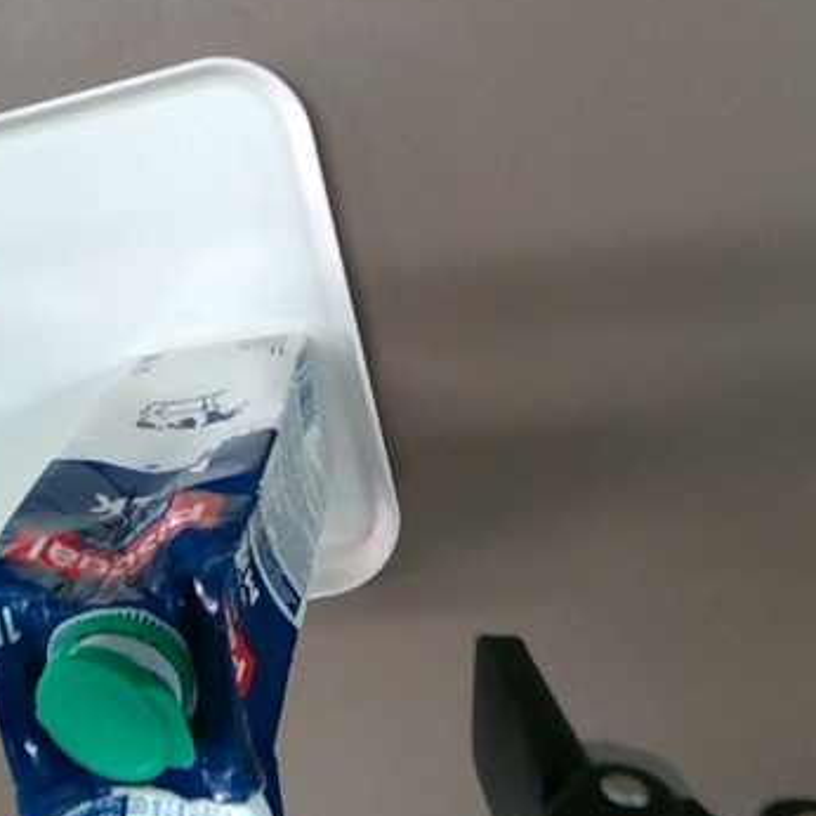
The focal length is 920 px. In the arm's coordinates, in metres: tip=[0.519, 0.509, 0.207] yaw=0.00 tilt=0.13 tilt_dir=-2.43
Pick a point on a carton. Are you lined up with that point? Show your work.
Carton: at (152, 633)
Where the gripper would land: (233, 591)
Error right in the image ≈ -0.016 m
Error up in the image ≈ -0.006 m
Image right, in the arm's axes = (cos(yaw), sin(yaw)) = (cos(0.00), sin(0.00)) = (1.000, 0.000)
Image up, in the arm's axes = (-sin(yaw), cos(yaw)) = (0.000, 1.000)
Move = error right × image right + error up × image up = -0.016 × (1.000, 0.000) + (-0.006) × (0.000, 1.000) = (-0.016, -0.006) m
Target = tip + move = (0.519, 0.509) + (-0.016, -0.006) = (0.503, 0.503) m
Distance to move = √((-0.016)² + (-0.006)²) = 0.017 m
Lined up (within 0.02 m)? 0.017 < 0.02, so yes
